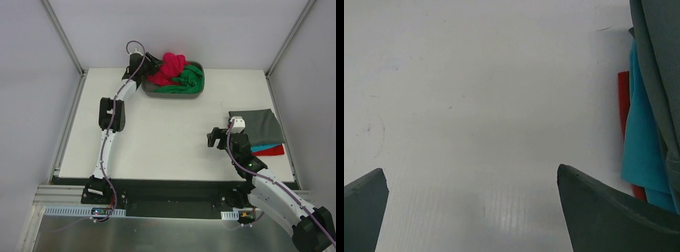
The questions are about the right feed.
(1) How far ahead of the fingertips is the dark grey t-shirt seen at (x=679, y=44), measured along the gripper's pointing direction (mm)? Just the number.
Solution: 66
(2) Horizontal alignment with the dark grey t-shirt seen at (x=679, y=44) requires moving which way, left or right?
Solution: right
